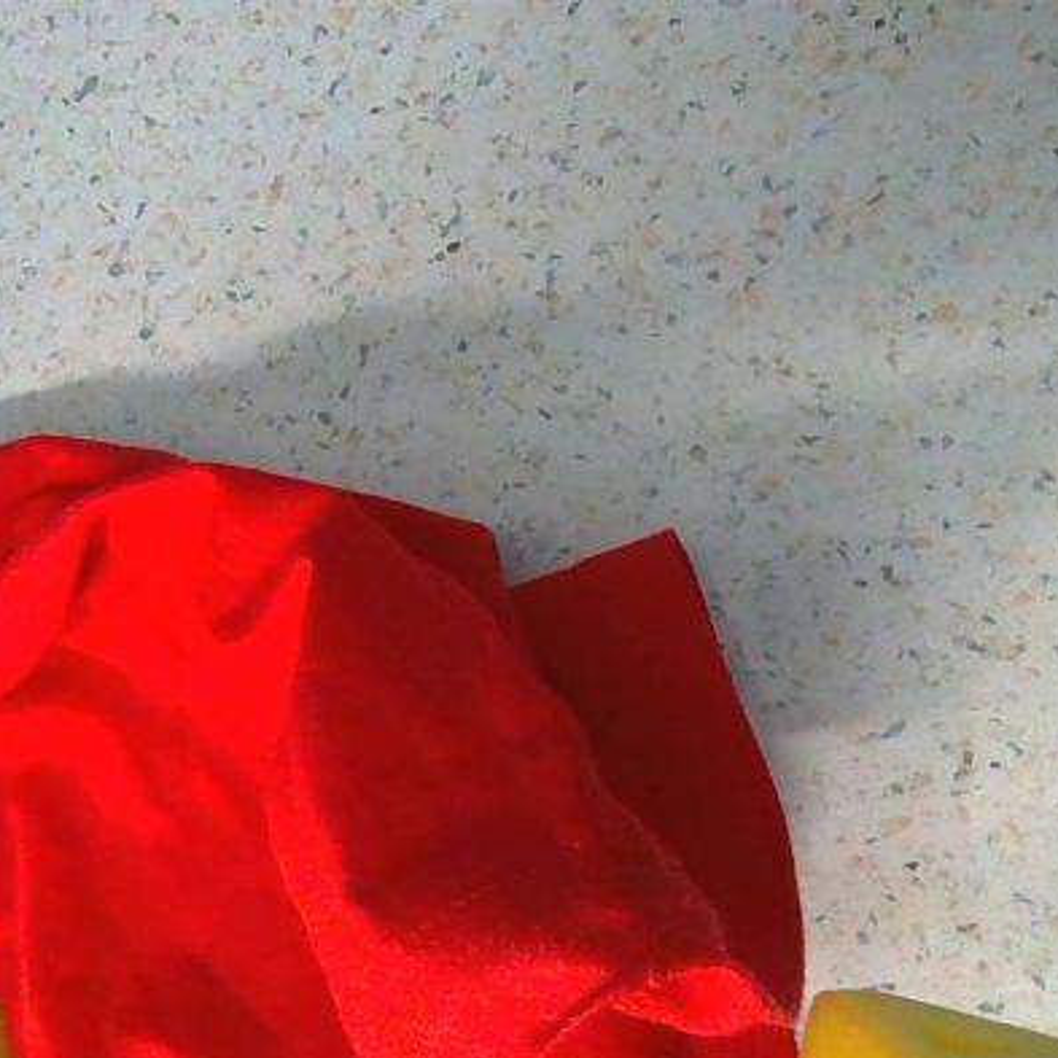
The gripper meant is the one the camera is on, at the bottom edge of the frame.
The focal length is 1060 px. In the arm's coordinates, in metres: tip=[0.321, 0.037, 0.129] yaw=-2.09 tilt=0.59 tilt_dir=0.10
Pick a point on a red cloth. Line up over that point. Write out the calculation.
Red cloth: pixel (359, 868)
Spot straight below the gripper: (493, 965)
Offset right in the picture ≈ -0.020 m
Offset up in the picture ≈ 0.008 m
Picture right, in the arm's axes = (cos(yaw), sin(yaw)) = (cos(-2.09), sin(-2.09)) = (-0.496, -0.868)
Picture up, in the arm's axes = (-sin(yaw), cos(yaw)) = (0.868, -0.496)
Move = offset right × picture right + offset up × picture up = -0.020 × (-0.496, -0.868) + 0.008 × (0.868, -0.496) = (0.017, 0.013) m
Goal = tip + move = (0.321, 0.037) + (0.017, 0.013) = (0.338, 0.050) m
Distance to move = √(0.017² + 0.013²) = 0.021 m
Already lined up (within 0.02 m)? 0.021 ≥ 0.02, so no
